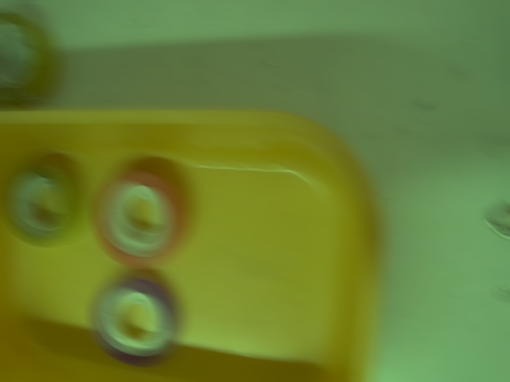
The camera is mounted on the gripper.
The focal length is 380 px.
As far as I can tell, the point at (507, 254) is 20.6 centimetres from the camera.
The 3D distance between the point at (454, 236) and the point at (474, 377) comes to 7.3 centimetres.
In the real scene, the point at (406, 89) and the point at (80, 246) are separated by 21.9 centimetres, point to point.
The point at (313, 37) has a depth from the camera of 22.7 centimetres.
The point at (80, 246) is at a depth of 25.1 centimetres.
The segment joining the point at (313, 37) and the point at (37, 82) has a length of 17.5 centimetres.
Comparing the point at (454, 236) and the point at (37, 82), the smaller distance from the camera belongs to the point at (454, 236).
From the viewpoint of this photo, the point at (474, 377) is 20.7 centimetres away.
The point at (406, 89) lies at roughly 21.8 centimetres from the camera.
